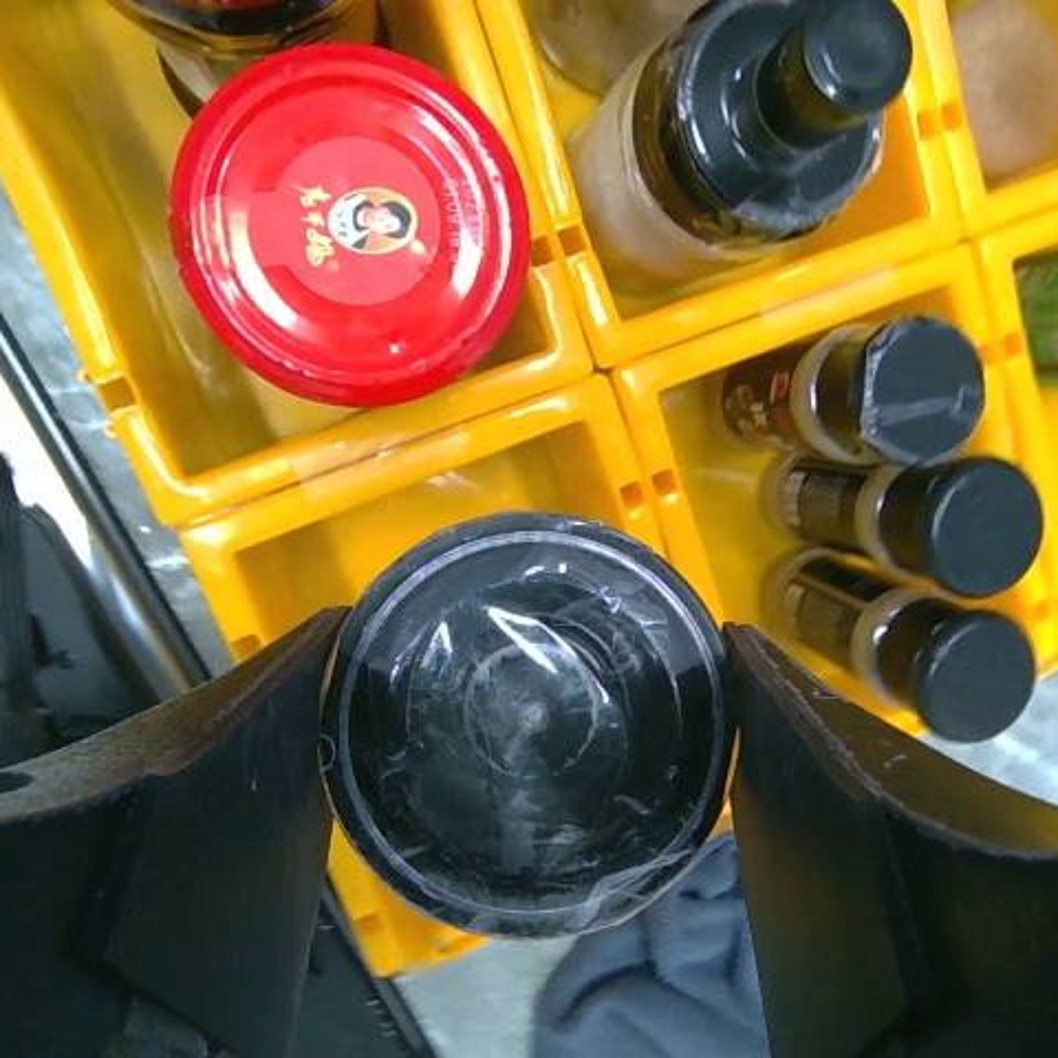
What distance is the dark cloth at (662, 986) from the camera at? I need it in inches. 13.2 in
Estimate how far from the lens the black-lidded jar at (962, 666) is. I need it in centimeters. 24.5 cm
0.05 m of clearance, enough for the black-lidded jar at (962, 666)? yes
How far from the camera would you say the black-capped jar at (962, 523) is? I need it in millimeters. 239 mm
